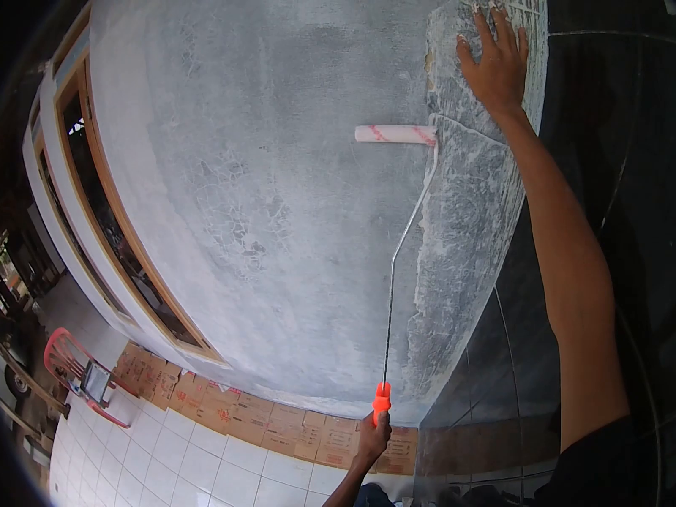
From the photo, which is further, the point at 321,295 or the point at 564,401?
the point at 321,295

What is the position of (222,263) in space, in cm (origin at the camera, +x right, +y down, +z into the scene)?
(-30.7, 2.4, 64.1)

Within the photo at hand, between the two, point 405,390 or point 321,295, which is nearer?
point 321,295

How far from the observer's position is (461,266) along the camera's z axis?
18.98 inches

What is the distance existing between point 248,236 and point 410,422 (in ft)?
4.56

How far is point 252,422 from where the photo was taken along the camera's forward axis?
4.586 feet

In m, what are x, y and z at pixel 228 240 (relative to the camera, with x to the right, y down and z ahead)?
(-0.261, -0.033, 0.580)

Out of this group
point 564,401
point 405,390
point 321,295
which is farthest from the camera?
point 405,390

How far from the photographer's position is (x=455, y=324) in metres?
0.60

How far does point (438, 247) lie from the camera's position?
0.47 metres

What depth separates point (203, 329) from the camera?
996mm

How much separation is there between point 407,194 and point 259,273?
0.41 metres

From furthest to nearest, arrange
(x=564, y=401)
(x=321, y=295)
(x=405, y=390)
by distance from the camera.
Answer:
1. (x=405, y=390)
2. (x=321, y=295)
3. (x=564, y=401)

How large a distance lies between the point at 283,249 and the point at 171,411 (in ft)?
6.33

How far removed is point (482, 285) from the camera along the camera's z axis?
0.50m

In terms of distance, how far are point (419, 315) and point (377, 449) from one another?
0.34 m

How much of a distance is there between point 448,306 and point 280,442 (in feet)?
4.67

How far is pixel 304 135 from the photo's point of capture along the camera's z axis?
0.39 metres

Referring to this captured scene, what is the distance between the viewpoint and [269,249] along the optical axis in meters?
0.57

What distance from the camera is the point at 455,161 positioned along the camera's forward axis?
0.35 m

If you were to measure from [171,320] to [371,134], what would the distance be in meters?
3.09

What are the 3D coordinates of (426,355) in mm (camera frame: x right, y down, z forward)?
(268, 317, 724)

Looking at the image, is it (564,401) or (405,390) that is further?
(405,390)
